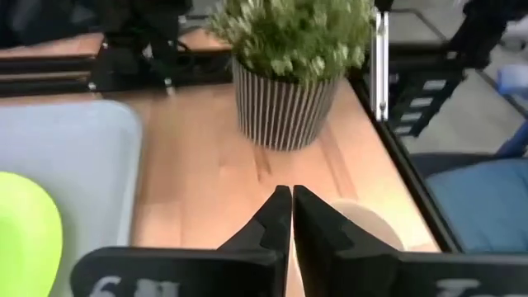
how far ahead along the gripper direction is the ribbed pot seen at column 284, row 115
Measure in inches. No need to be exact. ~8 inches
